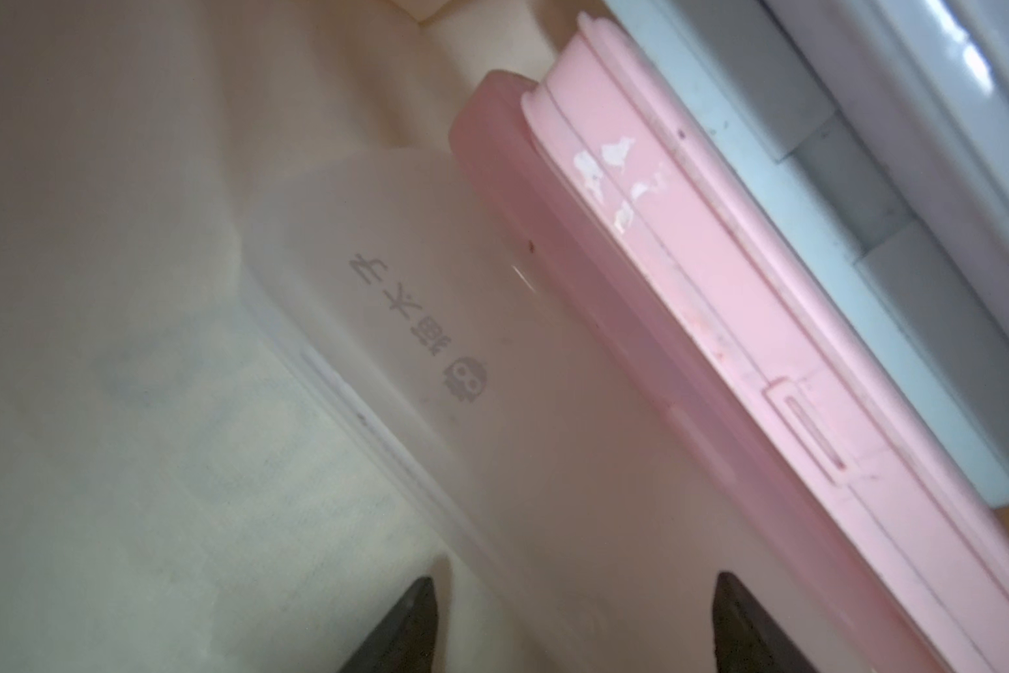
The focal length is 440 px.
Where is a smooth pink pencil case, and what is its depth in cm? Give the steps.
Position in the image: (583, 150)
Edge pixels: (704, 463), (859, 340)
Span in the image = sqrt((859 - 704)^2 + (463 - 340)^2) = 198 px
Real span ≈ 4.7 cm
Depth = focal length * real span / span in the image = 440 * 4.7 / 198 = 10.4 cm
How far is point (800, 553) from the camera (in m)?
0.13
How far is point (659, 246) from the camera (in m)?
0.10
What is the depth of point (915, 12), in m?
0.07
